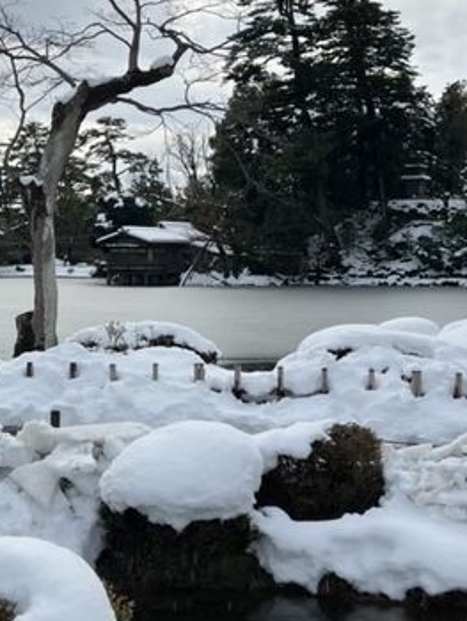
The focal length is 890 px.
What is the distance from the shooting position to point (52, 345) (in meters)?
16.6

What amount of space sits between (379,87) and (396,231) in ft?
25.7

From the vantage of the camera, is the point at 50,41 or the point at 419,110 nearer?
the point at 50,41

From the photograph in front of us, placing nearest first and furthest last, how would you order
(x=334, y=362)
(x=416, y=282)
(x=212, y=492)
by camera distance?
(x=212, y=492)
(x=334, y=362)
(x=416, y=282)

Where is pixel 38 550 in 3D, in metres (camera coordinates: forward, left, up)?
(3.01, 0.67, -0.82)

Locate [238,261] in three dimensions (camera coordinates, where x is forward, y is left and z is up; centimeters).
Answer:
(4891, -22, 269)

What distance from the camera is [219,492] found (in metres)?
8.31

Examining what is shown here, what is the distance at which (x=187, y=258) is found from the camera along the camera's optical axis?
49489mm

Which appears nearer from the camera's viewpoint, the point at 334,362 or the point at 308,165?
the point at 334,362

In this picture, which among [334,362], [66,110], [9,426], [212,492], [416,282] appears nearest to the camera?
[212,492]

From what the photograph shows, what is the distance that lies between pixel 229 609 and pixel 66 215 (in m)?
56.1

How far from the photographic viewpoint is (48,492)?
8.95 metres

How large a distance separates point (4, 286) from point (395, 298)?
73.4ft

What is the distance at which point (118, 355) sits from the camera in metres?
12.9

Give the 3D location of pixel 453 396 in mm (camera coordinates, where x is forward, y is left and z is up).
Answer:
(12205, -2861, -1121)

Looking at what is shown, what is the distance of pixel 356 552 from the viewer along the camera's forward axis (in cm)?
873

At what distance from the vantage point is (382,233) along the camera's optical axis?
49.5m

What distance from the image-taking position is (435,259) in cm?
4854

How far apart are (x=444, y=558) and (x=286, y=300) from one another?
90.8ft

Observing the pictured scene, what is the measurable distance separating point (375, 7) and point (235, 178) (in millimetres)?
12224

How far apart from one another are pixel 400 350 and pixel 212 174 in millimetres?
35820

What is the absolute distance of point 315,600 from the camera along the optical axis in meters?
8.46

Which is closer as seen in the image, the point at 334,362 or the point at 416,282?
the point at 334,362
